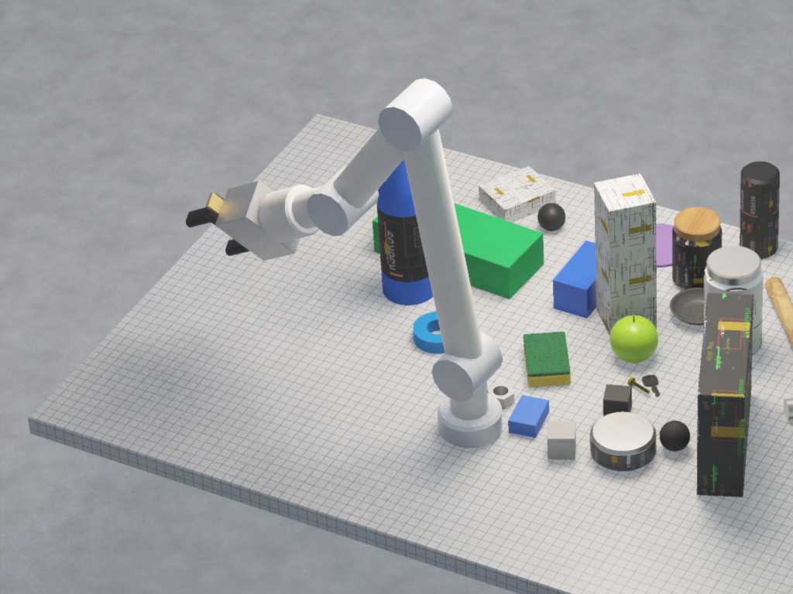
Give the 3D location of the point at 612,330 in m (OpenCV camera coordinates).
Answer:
(0.287, 0.045, 4.400)

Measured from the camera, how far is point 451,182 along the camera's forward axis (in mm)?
4760

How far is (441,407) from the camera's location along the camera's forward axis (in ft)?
14.134

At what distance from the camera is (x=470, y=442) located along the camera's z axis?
428.5cm

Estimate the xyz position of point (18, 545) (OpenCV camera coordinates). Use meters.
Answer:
(-0.620, 0.408, 5.452)

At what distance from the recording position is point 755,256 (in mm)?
4352

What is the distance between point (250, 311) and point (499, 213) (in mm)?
393

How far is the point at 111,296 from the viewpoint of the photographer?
5.971 m

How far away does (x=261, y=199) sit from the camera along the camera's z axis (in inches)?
169.12

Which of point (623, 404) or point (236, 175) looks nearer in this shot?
point (623, 404)

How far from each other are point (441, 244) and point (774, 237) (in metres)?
0.632

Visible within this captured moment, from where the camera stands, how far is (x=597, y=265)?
14.609 ft

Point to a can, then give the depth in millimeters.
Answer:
(623, 442), 4236 millimeters

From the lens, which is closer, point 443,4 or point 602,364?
point 602,364

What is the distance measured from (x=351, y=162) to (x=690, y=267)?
583mm

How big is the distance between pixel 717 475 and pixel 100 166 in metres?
2.374

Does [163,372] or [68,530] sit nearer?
[163,372]

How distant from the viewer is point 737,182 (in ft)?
20.168
